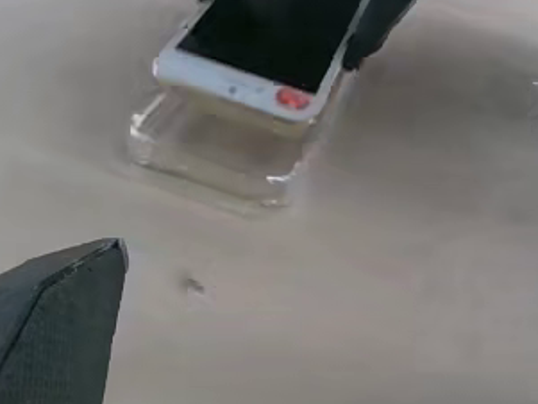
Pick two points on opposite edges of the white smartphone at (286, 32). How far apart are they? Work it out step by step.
Real span: about 5.2 cm
Edge pixels: (206, 5), (343, 52)
Apparent span = sqrt((343 - 206)^2 + (52 - 5)^2) = 145 px
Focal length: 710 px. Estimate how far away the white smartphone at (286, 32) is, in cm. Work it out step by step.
Distance from the camera = focal length * real span / apparent span = 710 * 5.2 / 145 = 25.5 cm
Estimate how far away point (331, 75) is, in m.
0.232
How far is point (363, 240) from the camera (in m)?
0.216
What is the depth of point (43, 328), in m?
0.072
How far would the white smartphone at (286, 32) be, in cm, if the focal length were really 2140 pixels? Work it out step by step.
Distance from the camera = focal length * real span / apparent span = 2140 * 5.2 / 145 = 76.7 cm
